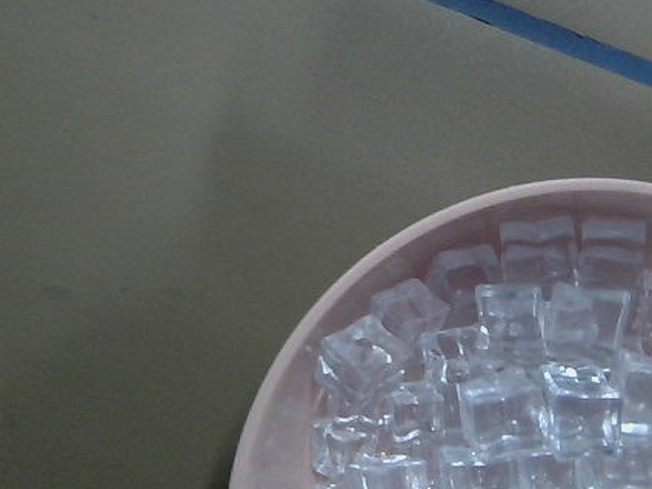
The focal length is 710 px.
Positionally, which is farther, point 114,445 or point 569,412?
point 114,445

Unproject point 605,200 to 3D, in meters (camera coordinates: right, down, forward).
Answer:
(0.082, -0.013, 0.205)

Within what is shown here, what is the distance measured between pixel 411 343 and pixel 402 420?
1.06 inches

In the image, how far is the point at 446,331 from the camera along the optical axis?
0.801 feet

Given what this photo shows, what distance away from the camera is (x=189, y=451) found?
0.997ft

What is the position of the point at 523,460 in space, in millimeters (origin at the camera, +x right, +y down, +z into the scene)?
(67, 73, 241)

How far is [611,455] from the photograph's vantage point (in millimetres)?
240

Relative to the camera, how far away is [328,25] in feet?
0.957

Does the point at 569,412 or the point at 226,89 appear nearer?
the point at 569,412

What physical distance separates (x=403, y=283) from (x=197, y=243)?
9.4 centimetres

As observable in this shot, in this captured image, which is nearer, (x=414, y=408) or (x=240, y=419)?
(x=414, y=408)

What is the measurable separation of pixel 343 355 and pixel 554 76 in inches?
5.80

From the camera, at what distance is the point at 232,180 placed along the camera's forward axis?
0.297 metres

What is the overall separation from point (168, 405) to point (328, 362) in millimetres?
93

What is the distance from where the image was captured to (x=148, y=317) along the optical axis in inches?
11.87

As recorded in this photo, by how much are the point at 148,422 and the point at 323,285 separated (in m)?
0.092

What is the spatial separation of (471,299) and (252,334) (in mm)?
100

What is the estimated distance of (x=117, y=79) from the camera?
29.6cm

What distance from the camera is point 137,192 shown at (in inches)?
11.76

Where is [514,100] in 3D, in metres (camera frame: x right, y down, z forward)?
(0.079, -0.060, 0.291)

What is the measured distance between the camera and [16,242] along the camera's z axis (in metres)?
0.301
